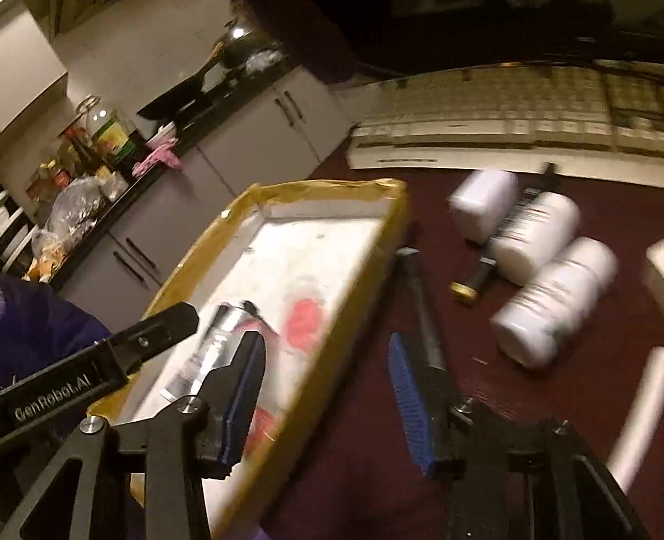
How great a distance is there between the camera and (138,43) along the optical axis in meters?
1.046

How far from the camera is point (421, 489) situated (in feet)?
0.455

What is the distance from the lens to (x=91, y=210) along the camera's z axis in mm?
791

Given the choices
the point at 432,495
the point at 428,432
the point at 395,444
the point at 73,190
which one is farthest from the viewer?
the point at 73,190

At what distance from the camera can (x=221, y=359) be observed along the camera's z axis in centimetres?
22.5

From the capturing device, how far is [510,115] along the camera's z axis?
0.261 metres

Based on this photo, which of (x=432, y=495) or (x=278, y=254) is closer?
(x=432, y=495)

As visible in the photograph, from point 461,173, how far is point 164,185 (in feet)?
2.854

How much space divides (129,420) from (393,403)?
23.9 centimetres

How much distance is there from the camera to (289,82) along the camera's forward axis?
112.5 centimetres

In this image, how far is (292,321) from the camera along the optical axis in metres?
0.242

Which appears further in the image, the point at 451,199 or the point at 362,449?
the point at 451,199

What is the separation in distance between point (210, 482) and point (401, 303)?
179 millimetres

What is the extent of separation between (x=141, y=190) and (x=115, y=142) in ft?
0.738

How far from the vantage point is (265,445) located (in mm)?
153

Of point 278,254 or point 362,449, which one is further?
point 278,254

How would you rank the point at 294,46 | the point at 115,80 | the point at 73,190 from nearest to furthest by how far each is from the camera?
the point at 294,46
the point at 73,190
the point at 115,80

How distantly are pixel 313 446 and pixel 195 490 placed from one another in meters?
0.141

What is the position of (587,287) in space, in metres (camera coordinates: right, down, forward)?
(0.131, 0.011, 0.136)

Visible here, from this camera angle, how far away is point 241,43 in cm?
110.2

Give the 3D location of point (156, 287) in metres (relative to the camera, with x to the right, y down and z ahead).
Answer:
(-0.522, 0.055, 0.911)

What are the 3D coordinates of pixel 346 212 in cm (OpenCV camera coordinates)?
(1.3, -5.2, 30.4)

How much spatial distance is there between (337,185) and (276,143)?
950mm
